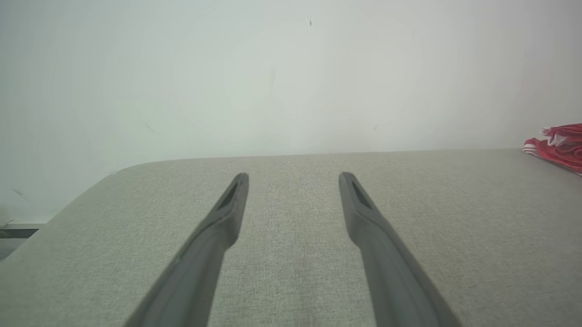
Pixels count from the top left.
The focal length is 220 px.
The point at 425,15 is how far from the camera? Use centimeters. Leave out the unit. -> 49.2
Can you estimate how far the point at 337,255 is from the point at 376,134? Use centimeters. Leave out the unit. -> 48.5
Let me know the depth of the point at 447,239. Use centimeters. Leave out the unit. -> 23.8
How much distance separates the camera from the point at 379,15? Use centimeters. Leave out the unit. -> 48.8
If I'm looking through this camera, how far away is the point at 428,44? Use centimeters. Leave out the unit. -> 52.1
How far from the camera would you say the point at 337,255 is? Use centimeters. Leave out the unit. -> 22.2
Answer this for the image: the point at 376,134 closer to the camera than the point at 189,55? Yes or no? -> No
